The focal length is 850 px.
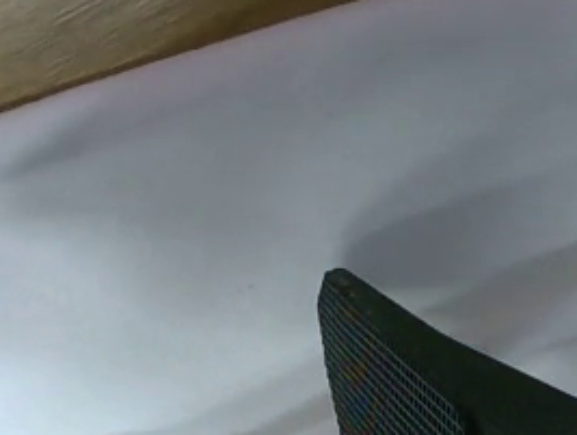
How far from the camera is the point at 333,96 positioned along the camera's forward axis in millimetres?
142

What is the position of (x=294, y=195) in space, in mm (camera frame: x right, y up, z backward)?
(1, 4, -154)

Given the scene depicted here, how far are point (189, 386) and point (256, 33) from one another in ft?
0.28

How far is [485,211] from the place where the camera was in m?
0.15

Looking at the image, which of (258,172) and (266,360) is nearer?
(258,172)

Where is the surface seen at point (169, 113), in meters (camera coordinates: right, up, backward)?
(-0.021, 0.019, -0.150)

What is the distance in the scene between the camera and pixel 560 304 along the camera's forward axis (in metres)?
0.16

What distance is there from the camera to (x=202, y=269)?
16.8cm

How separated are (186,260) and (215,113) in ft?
0.11

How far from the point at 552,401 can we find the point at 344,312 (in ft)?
0.14

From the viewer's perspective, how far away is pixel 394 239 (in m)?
0.15

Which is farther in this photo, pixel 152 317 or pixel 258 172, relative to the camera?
pixel 152 317

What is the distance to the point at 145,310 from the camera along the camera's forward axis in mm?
177

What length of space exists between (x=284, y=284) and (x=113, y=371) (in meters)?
0.05

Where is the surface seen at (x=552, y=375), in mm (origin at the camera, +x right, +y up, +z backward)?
(47, -28, -165)

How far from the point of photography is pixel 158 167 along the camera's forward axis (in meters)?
0.16

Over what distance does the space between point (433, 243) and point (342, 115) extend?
1.12 inches

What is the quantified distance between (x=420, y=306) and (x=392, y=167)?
2.9cm

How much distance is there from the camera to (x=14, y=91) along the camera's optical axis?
0.15m

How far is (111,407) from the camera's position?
0.20m
